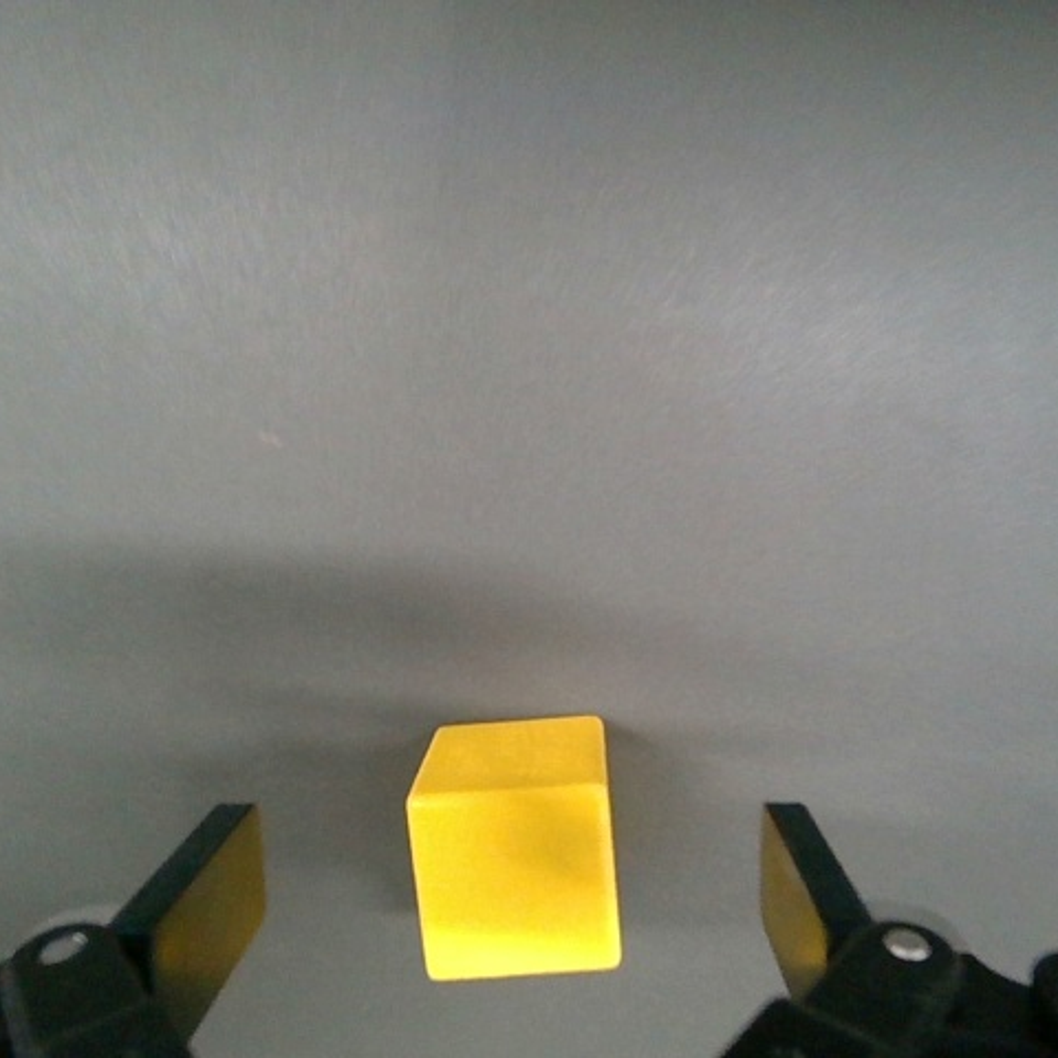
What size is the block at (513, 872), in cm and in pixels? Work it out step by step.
Real size ≈ 6.7 cm
Edge pixels: (502, 722), (522, 975)
Apparent size = √((522 − 502)² + (975 − 722)²) = 254 px
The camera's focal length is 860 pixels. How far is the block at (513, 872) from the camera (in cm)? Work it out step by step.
Depth = focal length × real size ÷ apparent size = 860 × 6.7 ÷ 254 = 22.7 cm
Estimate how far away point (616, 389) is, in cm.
24.5
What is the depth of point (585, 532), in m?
0.250
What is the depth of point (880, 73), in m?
0.234
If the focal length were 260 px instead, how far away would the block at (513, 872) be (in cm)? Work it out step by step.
Depth = focal length × real size ÷ apparent size = 260 × 6.7 ÷ 254 = 6.9 cm
